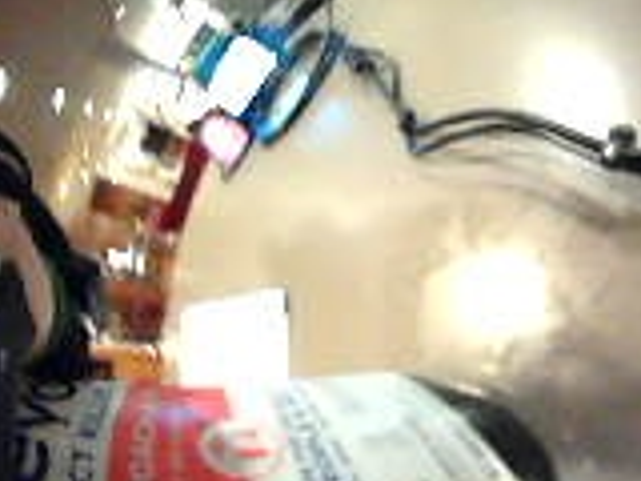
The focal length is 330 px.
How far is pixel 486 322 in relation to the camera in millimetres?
111

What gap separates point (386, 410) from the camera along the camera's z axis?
82 millimetres

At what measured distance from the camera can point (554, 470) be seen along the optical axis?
0.07 meters

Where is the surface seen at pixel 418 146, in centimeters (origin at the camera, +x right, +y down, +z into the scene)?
(4.7, -4.7, 15.4)

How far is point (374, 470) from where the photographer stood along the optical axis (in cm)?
6.3

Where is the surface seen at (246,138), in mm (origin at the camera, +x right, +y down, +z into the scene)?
(-78, -102, 323)

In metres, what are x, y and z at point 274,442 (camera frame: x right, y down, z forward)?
(-0.013, 0.048, 0.070)

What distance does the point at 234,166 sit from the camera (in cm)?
33.5

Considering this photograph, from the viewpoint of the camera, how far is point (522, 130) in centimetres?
11.2

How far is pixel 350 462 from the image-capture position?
65 mm

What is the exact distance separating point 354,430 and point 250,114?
30.7 centimetres

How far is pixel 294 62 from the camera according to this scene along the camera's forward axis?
288mm

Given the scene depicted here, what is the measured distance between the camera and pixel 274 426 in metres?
0.07
